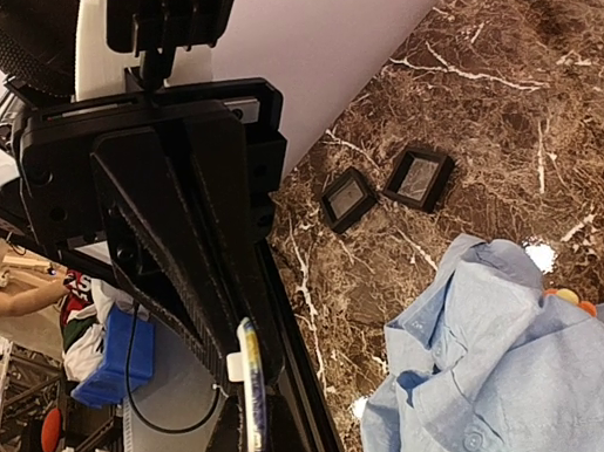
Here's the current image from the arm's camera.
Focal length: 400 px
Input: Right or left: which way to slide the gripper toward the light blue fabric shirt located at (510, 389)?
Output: right
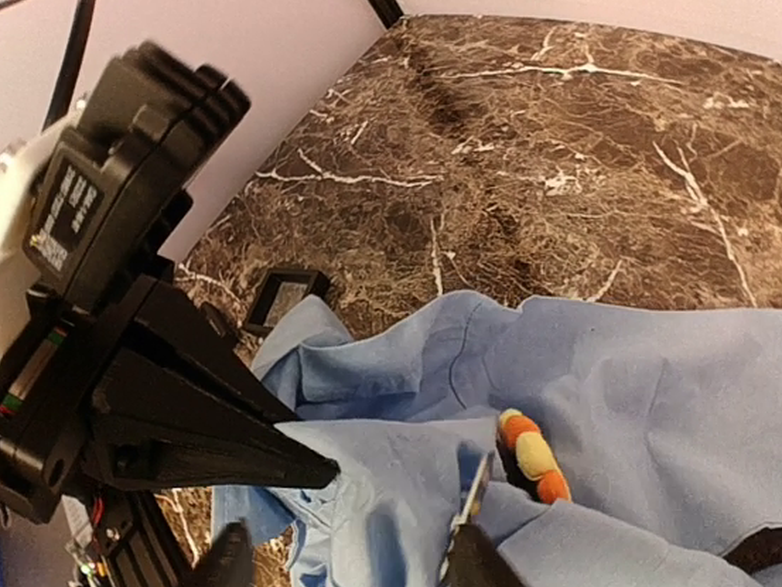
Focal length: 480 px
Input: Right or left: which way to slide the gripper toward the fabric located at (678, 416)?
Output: right
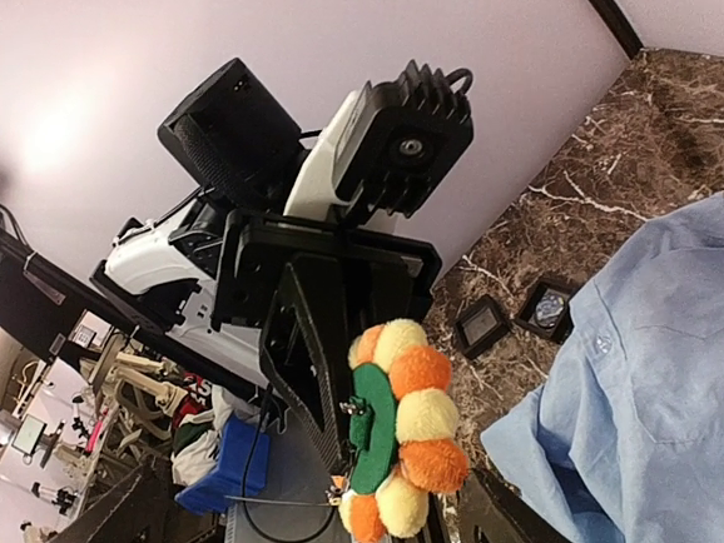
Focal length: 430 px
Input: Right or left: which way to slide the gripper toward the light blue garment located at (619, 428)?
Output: right
